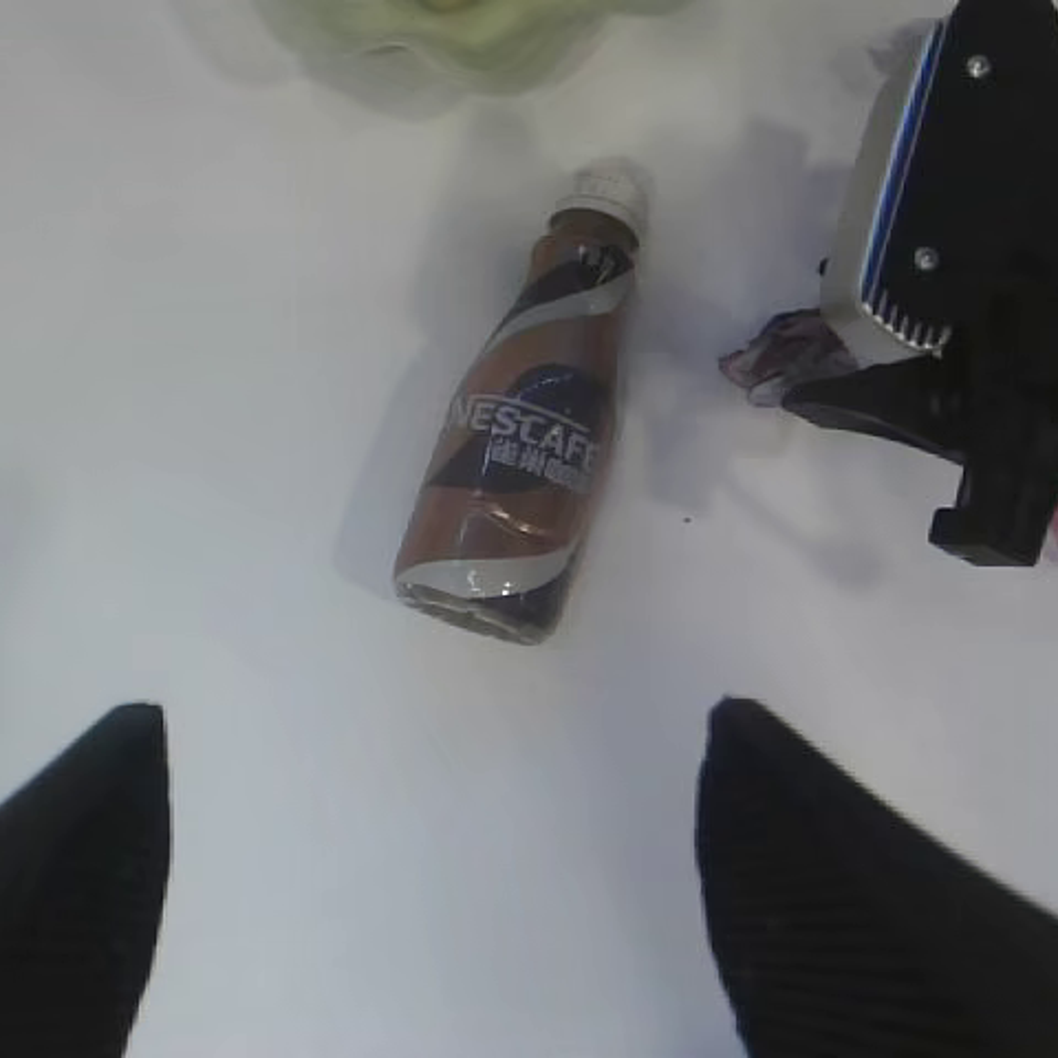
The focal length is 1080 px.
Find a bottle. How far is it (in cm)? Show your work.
Position in the image: (510, 494)
Opposite edges: (471, 372), (615, 420)
Apparent span = √((615 - 471)² + (420 - 372)²) = 152 px
True span ≈ 5.1 cm
Depth = focal length × true span / apparent span = 1080 × 5.1 / 152 = 36.2 cm
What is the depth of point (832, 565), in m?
0.40
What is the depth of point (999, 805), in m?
0.39
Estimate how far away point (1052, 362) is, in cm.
25.2
